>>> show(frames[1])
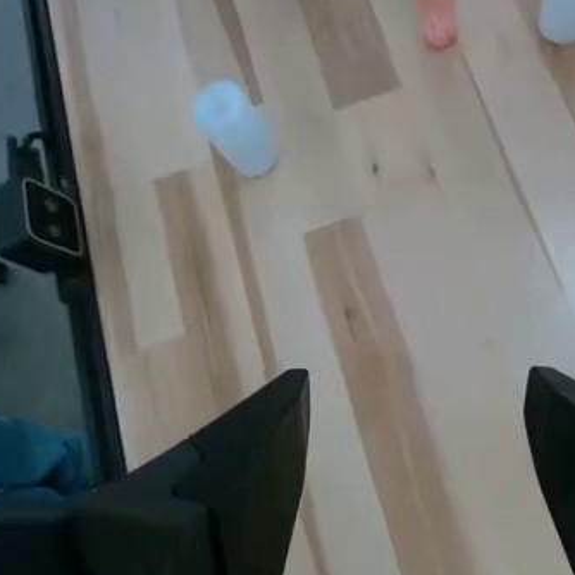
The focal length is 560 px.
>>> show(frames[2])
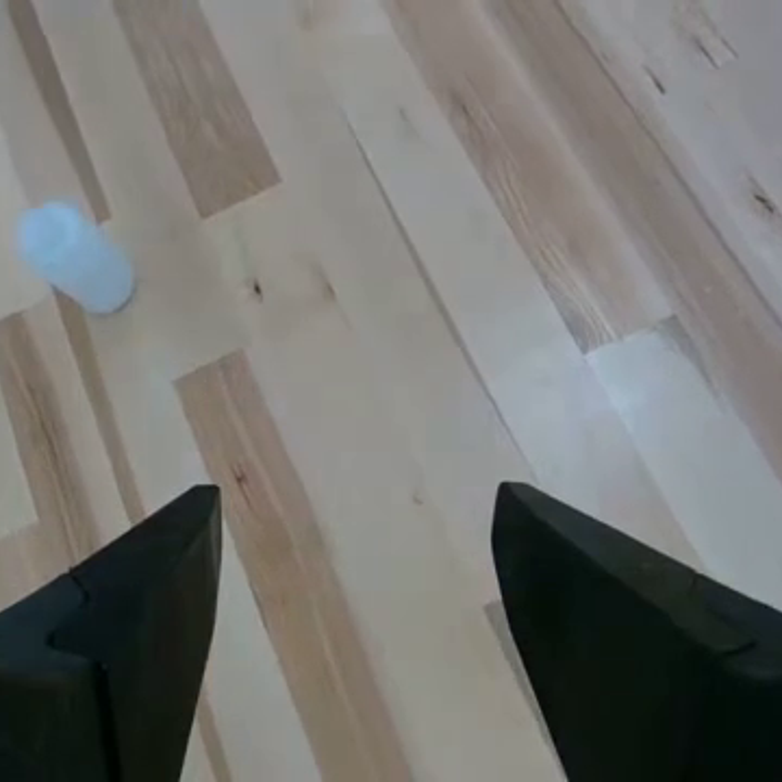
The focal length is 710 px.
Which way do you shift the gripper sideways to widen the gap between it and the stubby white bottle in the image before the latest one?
left
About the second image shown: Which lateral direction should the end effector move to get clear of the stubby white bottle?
right
